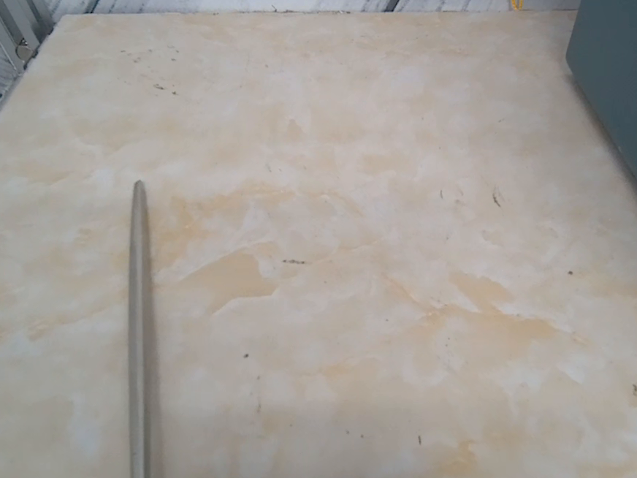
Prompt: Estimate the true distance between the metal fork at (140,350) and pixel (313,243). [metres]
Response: 0.085 m

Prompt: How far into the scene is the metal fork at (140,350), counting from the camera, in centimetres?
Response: Roughly 19.9 cm from the viewpoint.

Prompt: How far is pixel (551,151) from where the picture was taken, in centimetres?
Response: Looks like 26.2 cm.

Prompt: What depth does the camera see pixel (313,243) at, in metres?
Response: Its depth is about 0.232 m.

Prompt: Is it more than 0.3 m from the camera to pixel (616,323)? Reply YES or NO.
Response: NO

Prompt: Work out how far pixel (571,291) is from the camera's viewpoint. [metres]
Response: 0.203 m.

